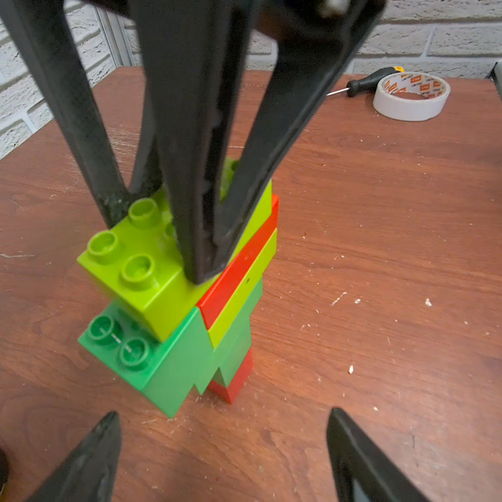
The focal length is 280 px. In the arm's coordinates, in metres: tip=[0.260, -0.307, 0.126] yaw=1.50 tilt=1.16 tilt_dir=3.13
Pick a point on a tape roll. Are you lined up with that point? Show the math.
Tape roll: at (401, 108)
Where the gripper would land if lowered vertically: (252, 461)
Gap right in the picture ~ 0.223 m
Gap up in the picture ~ 0.366 m
Picture right, in the arm's axes = (cos(yaw), sin(yaw)) = (cos(1.50), sin(1.50)) = (0.071, 0.997)
Picture up, in the arm's axes = (-sin(yaw), cos(yaw)) = (-0.997, 0.071)
Move = gap right * picture right + gap up * picture up = 0.223 * (0.071, 0.997) + 0.366 * (-0.997, 0.071) = (-0.349, 0.248) m
New position = tip + move = (0.260, -0.307) + (-0.349, 0.248) = (-0.089, -0.059) m
Length of the move = sqrt((-0.349)**2 + 0.248**2) = 0.428 m
Lined up (within 0.02 m)? 0.428 >= 0.02, so no
